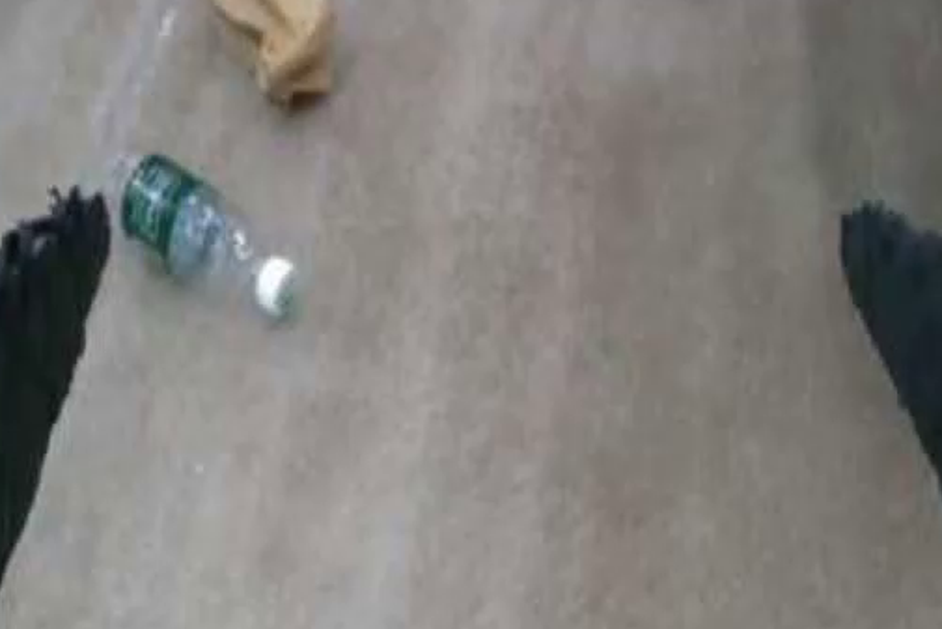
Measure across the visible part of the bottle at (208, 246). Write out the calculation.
Physical size: about 16.2 cm
Edge pixels: (121, 168), (286, 317)
Size in pixels = sqrt((286 - 121)^2 + (317 - 168)^2) = 222 px
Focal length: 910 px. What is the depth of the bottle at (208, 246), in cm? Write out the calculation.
Depth = focal length * physical size / size in pixels = 910 * 16.2 / 222 = 66.4 cm
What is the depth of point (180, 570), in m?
0.613
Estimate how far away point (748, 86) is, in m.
0.759
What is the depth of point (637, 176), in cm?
72.9
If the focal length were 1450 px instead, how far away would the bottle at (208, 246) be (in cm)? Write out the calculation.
Depth = focal length * physical size / size in pixels = 1450 * 16.2 / 222 = 105.8 cm
